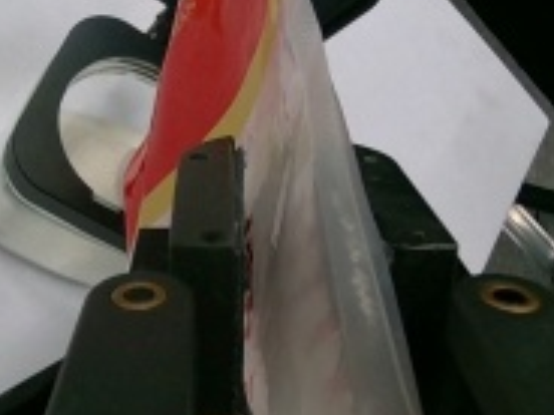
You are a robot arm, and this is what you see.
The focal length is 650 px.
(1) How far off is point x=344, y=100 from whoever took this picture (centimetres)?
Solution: 39.3
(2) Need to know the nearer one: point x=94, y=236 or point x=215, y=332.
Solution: point x=215, y=332
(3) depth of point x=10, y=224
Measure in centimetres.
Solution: 24.2
